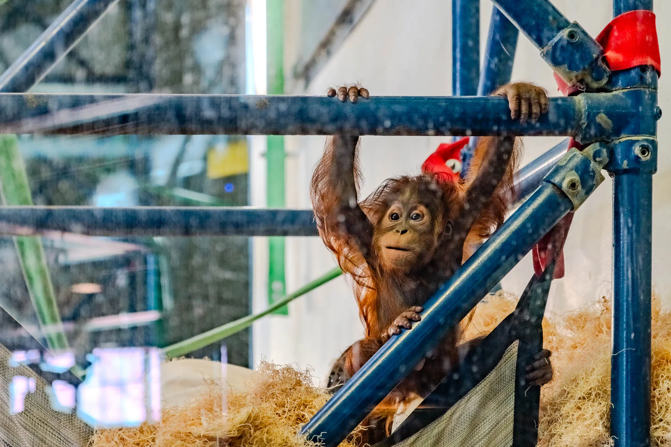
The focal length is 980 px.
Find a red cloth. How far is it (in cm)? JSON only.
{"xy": [626, 44], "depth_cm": 142.2}
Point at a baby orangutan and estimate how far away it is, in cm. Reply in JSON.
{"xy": [412, 241], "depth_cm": 180.2}
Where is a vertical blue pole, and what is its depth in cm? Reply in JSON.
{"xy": [495, 64], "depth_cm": 198.0}
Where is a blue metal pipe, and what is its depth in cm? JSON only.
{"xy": [439, 316], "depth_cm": 139.6}
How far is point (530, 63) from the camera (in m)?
2.366
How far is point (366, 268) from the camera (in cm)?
194.6
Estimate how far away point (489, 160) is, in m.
1.690
